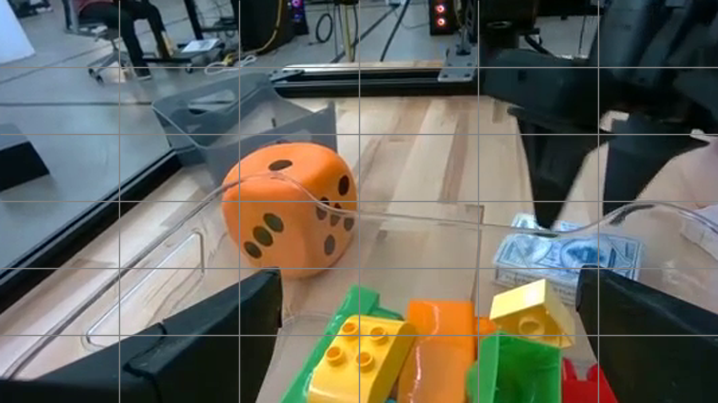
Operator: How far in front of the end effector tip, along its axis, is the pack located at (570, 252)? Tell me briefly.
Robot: 7.4 inches ahead.
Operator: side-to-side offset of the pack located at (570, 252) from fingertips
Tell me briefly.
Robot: 4.6 inches right.
